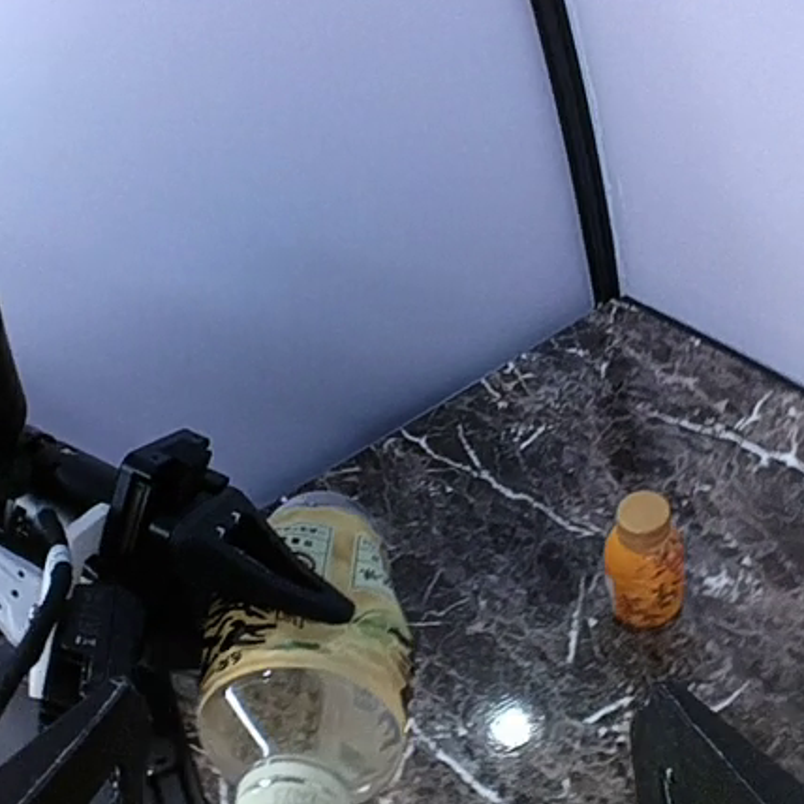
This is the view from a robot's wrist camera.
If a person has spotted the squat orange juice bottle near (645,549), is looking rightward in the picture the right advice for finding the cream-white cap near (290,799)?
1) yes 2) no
2
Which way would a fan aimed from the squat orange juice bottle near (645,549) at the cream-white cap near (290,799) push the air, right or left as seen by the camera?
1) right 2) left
2
